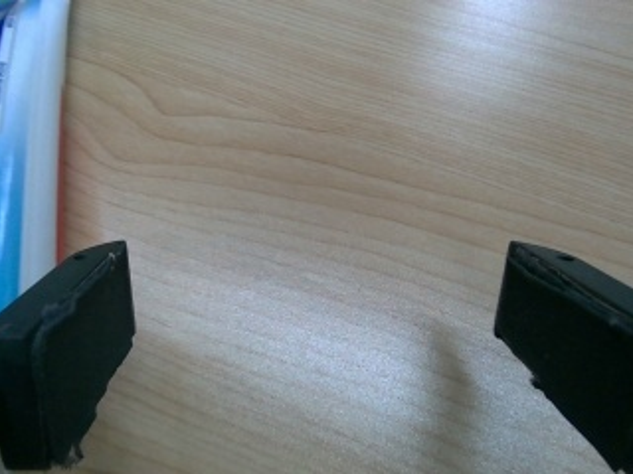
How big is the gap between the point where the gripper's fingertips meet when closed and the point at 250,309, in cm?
2.4

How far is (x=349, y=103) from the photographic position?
162mm

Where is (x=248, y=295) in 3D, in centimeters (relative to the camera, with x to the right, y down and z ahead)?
(-2.0, 1.7, 12.4)

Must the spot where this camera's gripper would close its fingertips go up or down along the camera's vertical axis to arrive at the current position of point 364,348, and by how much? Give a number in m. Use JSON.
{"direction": "down", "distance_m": 0.024}

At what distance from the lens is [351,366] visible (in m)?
0.117

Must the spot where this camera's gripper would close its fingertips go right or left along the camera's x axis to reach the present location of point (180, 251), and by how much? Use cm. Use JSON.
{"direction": "left", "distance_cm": 4.0}

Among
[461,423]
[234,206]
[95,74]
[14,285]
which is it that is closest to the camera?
[14,285]

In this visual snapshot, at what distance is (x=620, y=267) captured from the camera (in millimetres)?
136

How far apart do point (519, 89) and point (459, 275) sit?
85 millimetres

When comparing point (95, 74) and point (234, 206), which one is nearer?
point (234, 206)

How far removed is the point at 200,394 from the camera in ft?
0.362

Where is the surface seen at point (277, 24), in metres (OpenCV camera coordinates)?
(-0.017, -0.092, 0.183)

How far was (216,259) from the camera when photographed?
12.9cm

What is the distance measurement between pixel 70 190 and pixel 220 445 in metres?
0.096

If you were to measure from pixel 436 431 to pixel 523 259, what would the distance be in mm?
52

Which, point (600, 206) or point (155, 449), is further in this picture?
point (600, 206)

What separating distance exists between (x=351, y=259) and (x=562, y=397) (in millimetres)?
67

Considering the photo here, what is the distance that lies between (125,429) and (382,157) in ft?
0.375

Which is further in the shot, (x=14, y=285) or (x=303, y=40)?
(x=303, y=40)

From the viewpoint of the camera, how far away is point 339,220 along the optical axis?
13.8 centimetres

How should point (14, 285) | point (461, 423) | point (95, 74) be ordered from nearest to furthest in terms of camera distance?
point (14, 285), point (461, 423), point (95, 74)

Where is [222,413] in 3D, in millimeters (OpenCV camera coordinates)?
(-24, 46, 109)

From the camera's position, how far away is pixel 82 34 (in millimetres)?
176

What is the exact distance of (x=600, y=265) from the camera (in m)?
0.136

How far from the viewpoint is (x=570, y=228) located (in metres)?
0.141

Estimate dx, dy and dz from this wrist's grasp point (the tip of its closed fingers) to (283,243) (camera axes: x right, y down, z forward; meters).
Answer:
(-0.008, -0.004, 0.020)

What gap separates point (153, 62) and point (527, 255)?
0.155 metres
